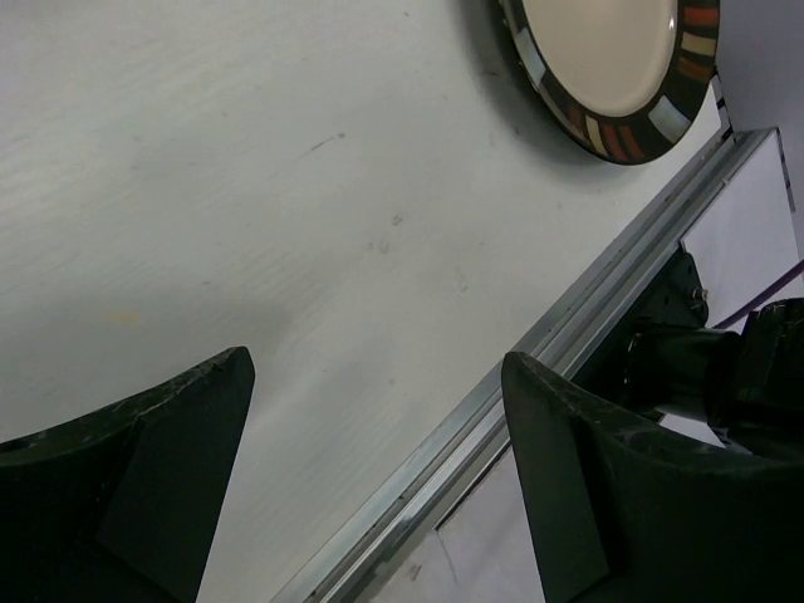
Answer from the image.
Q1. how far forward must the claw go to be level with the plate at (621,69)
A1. 9.4 inches

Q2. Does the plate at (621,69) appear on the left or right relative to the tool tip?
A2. Right

